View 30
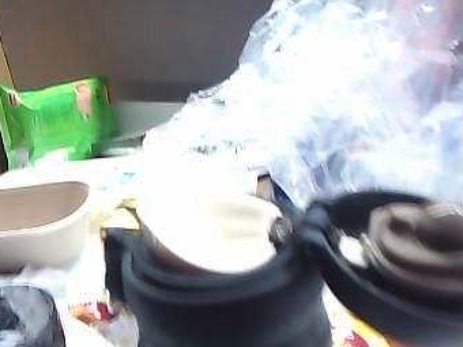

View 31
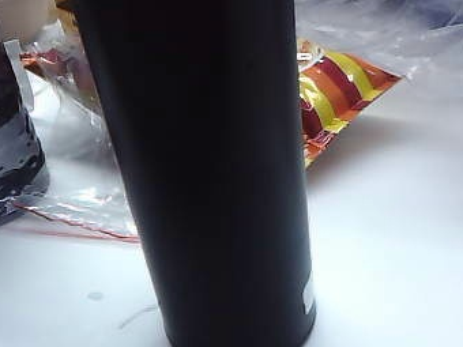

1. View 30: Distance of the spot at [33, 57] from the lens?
89.6 centimetres
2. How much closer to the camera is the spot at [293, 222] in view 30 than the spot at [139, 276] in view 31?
11.7 centimetres
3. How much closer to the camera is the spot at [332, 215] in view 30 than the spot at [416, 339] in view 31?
6.5 centimetres
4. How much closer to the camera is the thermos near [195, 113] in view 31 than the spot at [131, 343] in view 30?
21.9 centimetres
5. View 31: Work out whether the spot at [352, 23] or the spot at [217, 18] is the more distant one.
the spot at [352, 23]
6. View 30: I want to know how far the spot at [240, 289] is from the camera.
16.2 centimetres
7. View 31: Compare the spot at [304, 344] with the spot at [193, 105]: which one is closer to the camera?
the spot at [193, 105]
